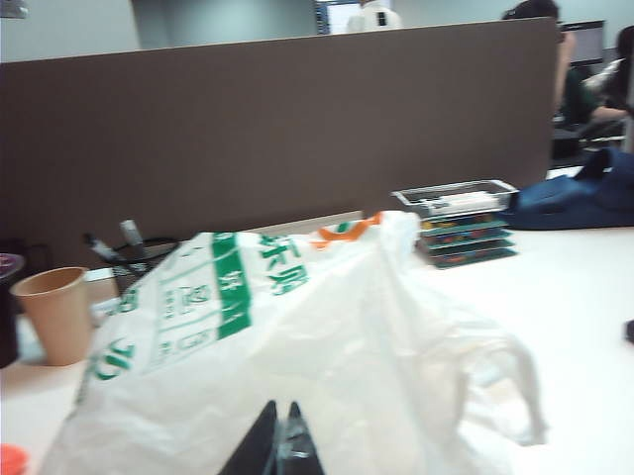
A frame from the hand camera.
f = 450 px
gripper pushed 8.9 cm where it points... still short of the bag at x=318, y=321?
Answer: Yes
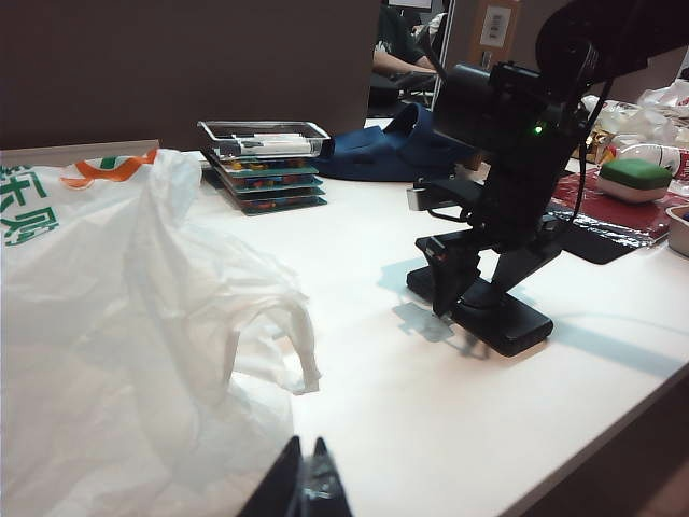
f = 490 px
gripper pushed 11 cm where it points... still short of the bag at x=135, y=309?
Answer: Yes
